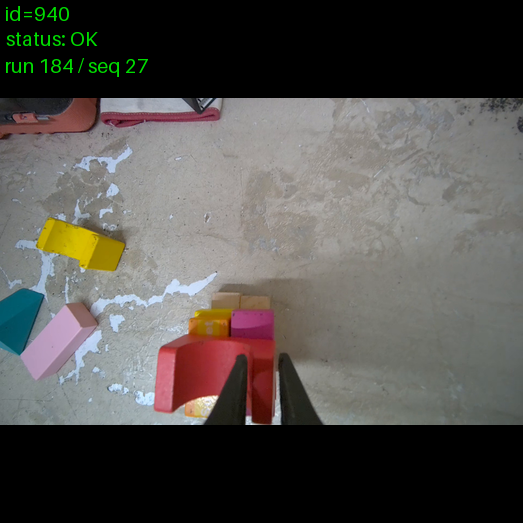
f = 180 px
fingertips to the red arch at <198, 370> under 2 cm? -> No
